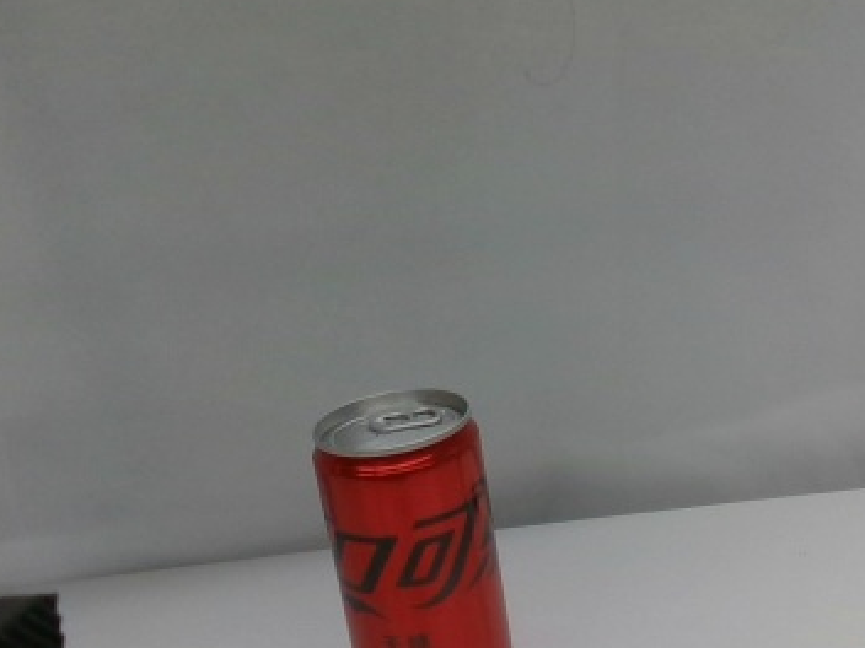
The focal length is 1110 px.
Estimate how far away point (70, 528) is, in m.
0.623
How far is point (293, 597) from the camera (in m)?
0.567
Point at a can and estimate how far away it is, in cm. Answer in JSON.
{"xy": [423, 597], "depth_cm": 36.0}
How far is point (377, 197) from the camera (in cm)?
57.2
